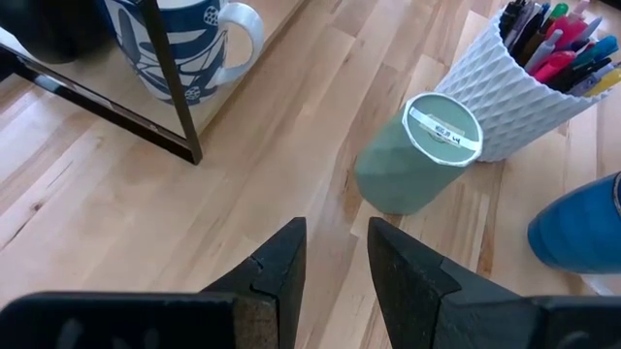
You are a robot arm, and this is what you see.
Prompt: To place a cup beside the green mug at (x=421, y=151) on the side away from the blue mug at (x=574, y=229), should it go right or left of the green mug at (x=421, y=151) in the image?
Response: Left.

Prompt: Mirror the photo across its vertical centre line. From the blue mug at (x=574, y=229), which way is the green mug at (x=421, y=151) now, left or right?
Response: Right.

